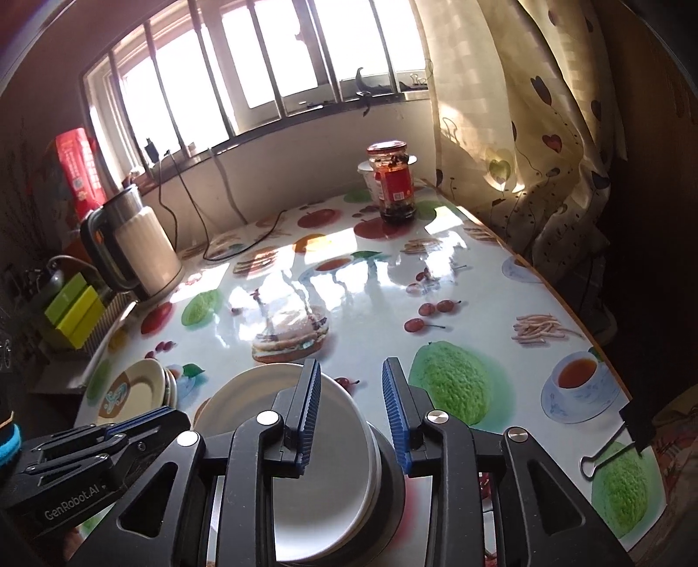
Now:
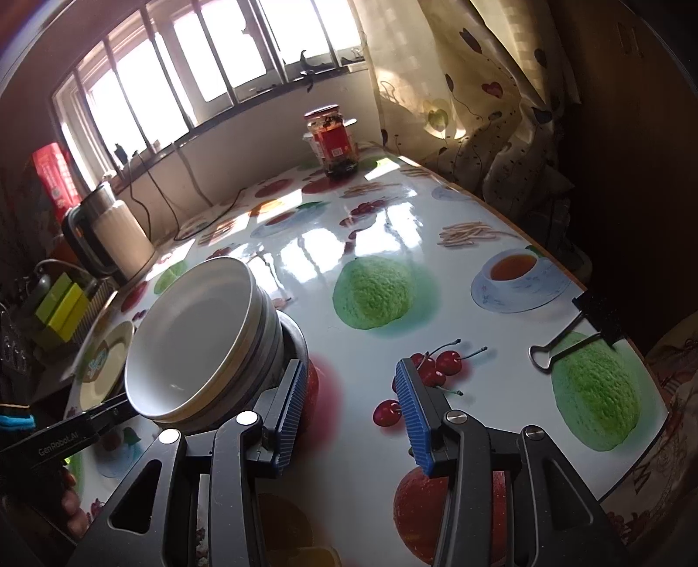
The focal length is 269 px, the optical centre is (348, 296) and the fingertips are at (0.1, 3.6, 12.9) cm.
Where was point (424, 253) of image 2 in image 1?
[497, 345]
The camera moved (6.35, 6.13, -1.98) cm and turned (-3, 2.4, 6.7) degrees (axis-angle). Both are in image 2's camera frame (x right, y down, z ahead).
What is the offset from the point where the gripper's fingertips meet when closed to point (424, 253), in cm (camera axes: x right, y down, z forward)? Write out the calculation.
In image 1: (497, 345)
Lens distortion: too large to triangulate
Depth by eye ≈ 24.5 cm
Right of the camera ≈ 7.2 cm
Down from the camera ≈ -4.1 cm
Offset = (right, down, depth) - fingertips = (7.2, -4.1, 24.5) - (0.1, 3.6, 12.9) = (7.1, -7.7, 11.6) cm
Between the fingers? no
